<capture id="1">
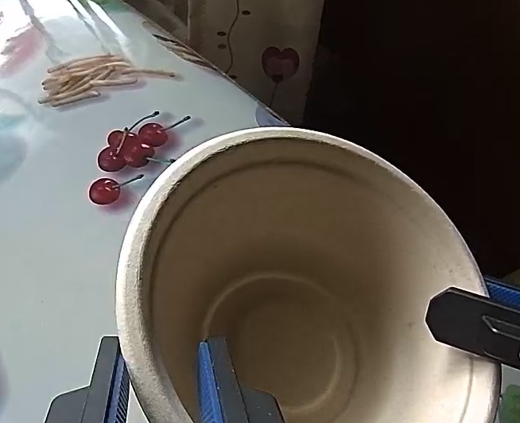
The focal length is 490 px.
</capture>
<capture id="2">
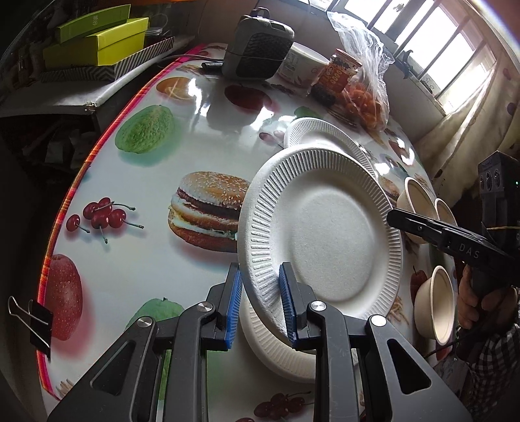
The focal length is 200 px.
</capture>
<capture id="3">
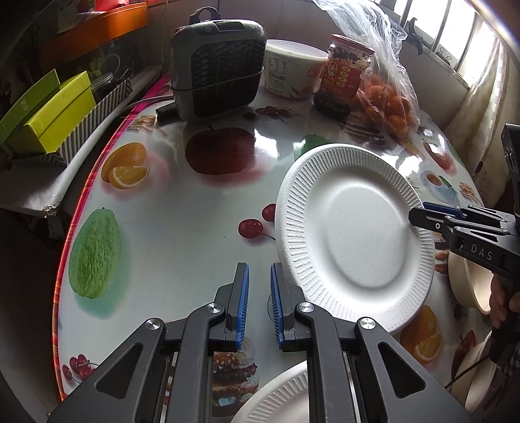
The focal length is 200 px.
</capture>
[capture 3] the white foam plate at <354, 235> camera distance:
6.0 in
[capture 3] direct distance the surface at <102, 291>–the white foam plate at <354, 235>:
8.8 in
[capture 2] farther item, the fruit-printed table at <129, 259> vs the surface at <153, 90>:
The surface at <153, 90>
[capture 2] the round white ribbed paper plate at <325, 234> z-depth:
6.0 in
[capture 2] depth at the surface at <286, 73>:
14.3 in
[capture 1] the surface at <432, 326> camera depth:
6.1 in
